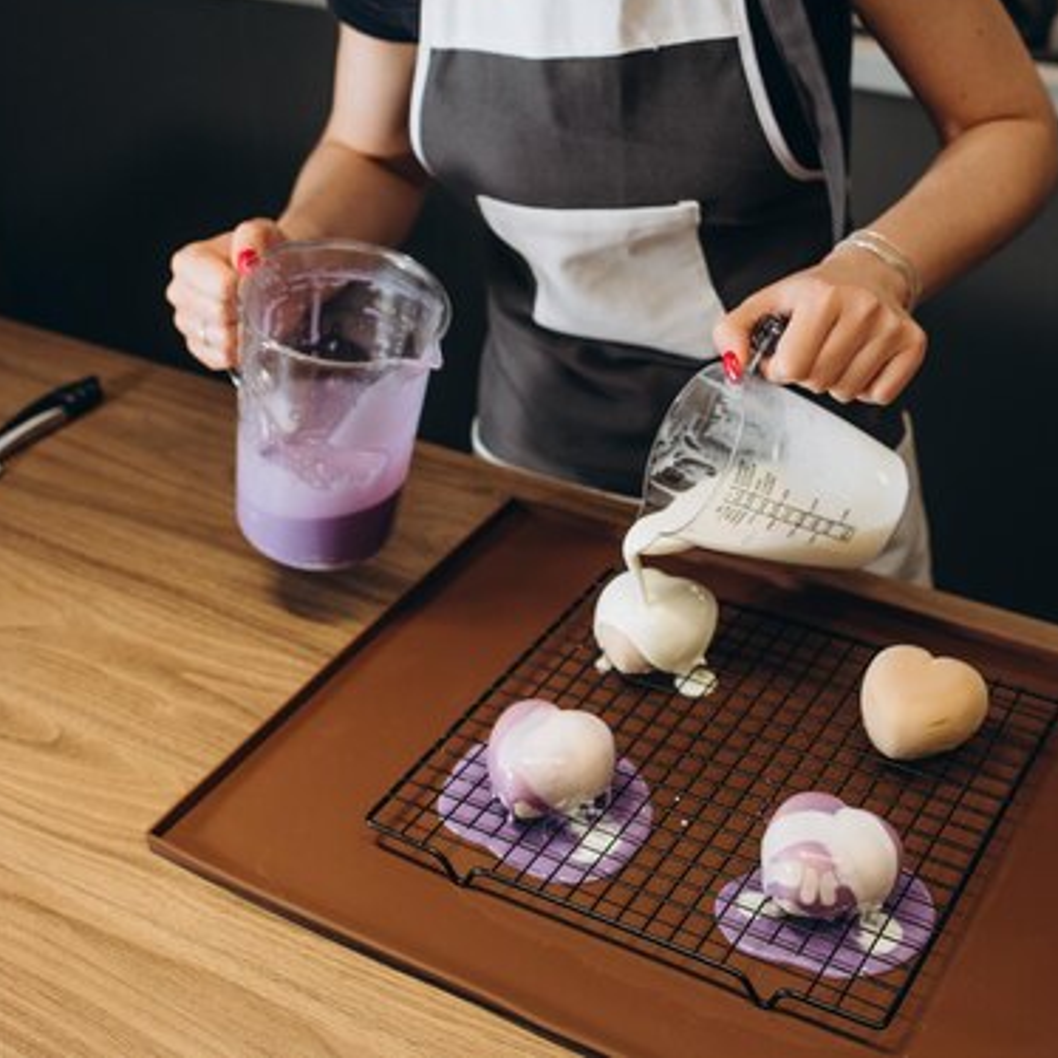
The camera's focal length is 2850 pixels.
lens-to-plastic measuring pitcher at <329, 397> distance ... 1.53 metres
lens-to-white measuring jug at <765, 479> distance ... 1.45 metres
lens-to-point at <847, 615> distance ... 1.56 metres
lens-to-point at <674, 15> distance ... 1.64 metres
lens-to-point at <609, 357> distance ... 1.78 metres
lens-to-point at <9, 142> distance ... 2.94 metres
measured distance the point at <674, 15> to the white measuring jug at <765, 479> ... 0.33 metres
